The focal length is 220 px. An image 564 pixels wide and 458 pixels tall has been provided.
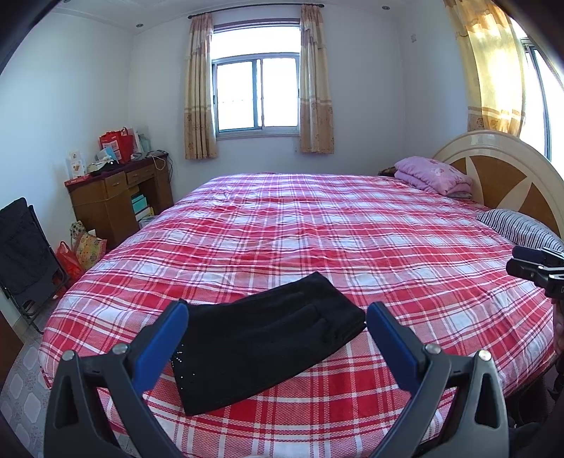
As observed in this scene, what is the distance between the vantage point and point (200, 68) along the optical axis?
1.729 m

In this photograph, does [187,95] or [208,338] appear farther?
[187,95]

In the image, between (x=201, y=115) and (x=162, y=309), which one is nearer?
(x=162, y=309)

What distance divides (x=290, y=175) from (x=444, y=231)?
3.455ft

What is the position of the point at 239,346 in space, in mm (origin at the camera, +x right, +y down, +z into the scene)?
(-50, 145, 268)

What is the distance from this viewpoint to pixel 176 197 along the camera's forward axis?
2486 millimetres

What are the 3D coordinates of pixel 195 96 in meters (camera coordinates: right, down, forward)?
(-0.878, -1.585, 1.867)

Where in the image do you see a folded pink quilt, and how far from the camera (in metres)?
(434, 174), 1.086 metres

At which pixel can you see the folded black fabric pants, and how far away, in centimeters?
[261, 347], 26.9 centimeters

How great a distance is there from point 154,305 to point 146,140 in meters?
2.617

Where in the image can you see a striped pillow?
[518, 229]

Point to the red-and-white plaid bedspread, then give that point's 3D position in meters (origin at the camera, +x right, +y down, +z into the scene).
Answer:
[353,247], at (0.211, 0.019, 0.560)

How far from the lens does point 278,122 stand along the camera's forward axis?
2184 mm

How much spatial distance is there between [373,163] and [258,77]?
1.657 meters

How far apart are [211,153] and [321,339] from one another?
2343 mm

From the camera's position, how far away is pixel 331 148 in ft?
6.932

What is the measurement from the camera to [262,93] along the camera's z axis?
202.3cm

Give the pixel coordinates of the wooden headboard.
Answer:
[511, 176]

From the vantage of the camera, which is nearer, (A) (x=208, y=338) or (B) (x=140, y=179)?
(A) (x=208, y=338)

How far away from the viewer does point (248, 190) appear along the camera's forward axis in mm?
1080

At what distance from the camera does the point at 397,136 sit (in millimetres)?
2035

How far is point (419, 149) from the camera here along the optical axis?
1.772 m
